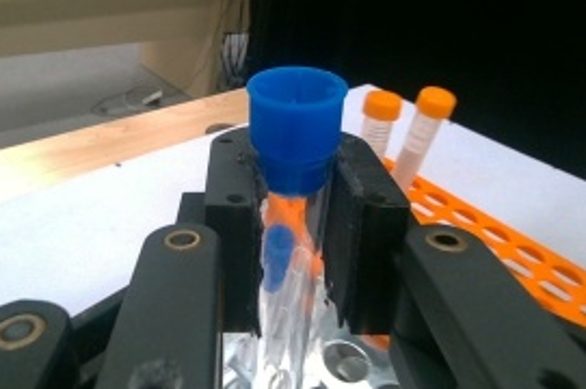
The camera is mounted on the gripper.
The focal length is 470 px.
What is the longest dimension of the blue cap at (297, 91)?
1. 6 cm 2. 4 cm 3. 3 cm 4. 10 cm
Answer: 3
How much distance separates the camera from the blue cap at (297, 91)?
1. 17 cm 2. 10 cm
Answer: 2
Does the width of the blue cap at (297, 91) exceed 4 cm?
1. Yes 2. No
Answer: 2
